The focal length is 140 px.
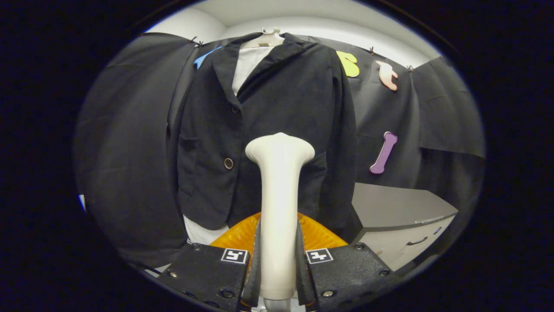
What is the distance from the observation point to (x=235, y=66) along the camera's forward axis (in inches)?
9.97

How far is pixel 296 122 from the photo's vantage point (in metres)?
0.242

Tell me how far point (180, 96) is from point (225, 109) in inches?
30.50

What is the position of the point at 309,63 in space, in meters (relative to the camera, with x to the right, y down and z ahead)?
(0.063, -0.243, 0.235)

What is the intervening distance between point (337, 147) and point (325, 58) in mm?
252

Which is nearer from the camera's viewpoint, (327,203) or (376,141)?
(327,203)

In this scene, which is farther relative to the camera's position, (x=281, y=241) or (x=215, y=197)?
(x=215, y=197)

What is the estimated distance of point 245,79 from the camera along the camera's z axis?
243mm

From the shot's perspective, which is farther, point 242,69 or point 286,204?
point 242,69

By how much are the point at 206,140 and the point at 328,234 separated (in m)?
0.272

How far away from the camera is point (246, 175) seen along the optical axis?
25.0 centimetres

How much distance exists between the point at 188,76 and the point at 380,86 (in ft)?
4.180

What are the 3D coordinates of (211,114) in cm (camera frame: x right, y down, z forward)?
(-14.6, -10.4, 25.3)

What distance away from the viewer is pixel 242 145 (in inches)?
9.78

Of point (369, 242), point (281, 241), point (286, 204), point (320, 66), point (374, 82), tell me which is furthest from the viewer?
point (374, 82)

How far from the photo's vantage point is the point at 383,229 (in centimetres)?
17.9

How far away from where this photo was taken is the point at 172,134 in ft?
1.016

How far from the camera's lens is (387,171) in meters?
0.683

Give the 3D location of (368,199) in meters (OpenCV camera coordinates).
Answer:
(0.223, 0.123, 0.291)

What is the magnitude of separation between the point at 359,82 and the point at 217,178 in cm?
87.8

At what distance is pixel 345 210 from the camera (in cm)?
24.0

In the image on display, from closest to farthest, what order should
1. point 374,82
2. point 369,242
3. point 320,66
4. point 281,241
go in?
point 281,241 → point 369,242 → point 320,66 → point 374,82

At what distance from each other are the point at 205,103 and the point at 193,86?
0.363 ft
